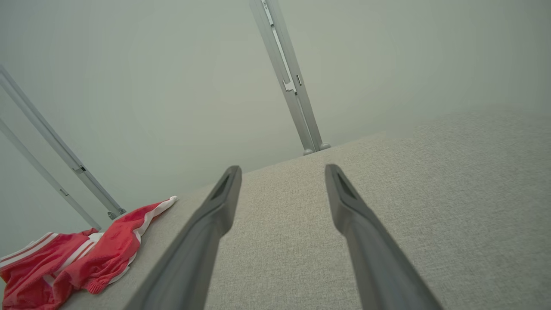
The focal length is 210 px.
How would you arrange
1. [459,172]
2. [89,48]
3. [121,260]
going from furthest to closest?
[89,48]
[121,260]
[459,172]

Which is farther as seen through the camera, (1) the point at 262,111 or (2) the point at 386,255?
(1) the point at 262,111

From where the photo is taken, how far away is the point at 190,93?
753 millimetres

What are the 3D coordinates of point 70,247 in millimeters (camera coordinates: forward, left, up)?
(364, 369, -167)

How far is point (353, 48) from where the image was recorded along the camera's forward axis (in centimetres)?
64.3

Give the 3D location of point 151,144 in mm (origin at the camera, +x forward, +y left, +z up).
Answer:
(867, 509, 43)

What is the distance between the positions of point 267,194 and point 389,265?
13.56 inches

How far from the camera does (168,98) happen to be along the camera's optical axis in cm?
77.0

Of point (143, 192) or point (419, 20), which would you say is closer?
point (419, 20)

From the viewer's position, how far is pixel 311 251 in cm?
25.9

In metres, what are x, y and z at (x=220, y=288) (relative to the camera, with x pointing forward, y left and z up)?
(0.262, 0.069, -0.168)

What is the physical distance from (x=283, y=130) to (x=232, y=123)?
18.9cm

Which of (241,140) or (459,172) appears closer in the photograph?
(459,172)

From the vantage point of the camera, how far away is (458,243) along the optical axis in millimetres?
204

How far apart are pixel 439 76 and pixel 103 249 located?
95.9 centimetres

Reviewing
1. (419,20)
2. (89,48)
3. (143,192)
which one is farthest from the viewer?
(143,192)

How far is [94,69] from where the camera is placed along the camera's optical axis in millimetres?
746

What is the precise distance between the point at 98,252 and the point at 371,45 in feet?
2.709

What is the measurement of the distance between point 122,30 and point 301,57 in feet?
1.961

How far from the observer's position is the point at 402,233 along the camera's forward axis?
0.236 m

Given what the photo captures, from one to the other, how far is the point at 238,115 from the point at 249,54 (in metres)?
0.207

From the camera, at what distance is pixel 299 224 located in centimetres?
30.1

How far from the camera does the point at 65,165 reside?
897mm
